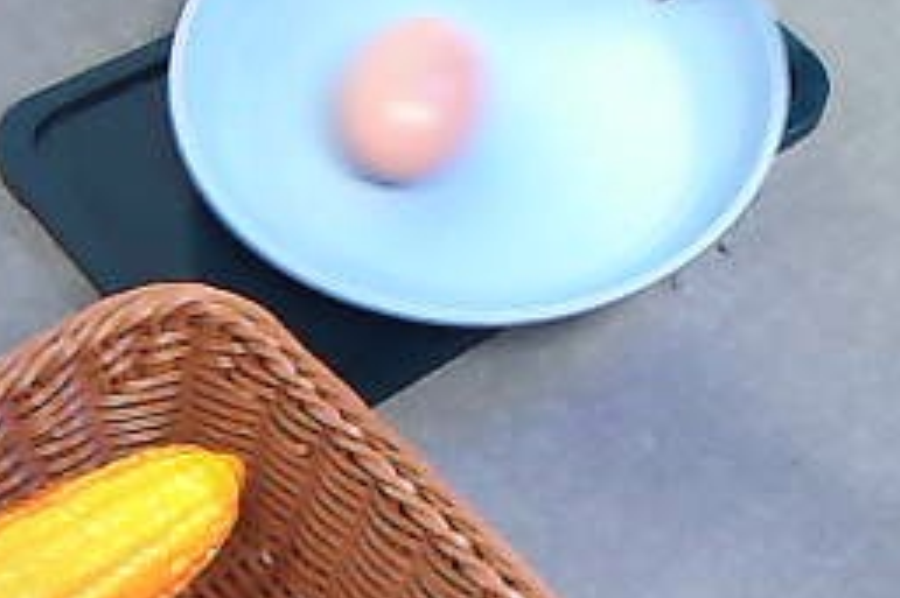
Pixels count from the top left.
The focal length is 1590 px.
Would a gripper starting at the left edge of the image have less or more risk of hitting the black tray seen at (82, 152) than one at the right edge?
More
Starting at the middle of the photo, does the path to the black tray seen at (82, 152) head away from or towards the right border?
Away from
